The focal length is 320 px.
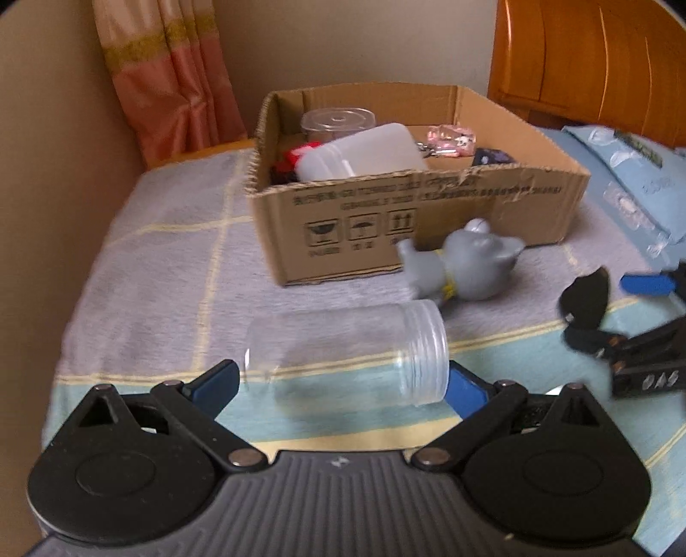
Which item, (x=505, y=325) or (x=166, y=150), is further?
(x=166, y=150)

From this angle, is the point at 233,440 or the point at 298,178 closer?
the point at 233,440

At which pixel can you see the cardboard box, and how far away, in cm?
(429, 223), 19.6 cm

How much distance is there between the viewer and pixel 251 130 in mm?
861

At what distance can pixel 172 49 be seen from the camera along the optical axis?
1.322 feet

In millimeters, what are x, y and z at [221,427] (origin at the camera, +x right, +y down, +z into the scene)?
(-29, 35, 70)

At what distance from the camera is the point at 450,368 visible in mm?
122

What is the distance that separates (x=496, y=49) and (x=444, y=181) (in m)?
0.78

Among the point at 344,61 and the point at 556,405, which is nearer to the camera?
the point at 556,405

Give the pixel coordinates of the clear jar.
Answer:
[347, 354]

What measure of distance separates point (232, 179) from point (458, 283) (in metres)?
0.26

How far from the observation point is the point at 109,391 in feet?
0.25

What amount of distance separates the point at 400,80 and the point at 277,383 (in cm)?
93.4

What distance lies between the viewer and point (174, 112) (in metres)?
0.52

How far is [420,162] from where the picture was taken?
221 mm

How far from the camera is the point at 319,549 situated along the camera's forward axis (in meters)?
0.04

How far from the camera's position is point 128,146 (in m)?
0.55

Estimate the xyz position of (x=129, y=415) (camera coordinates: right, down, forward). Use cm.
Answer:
(-5.6, 3.4, 6.7)

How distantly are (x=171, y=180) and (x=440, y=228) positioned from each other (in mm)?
313
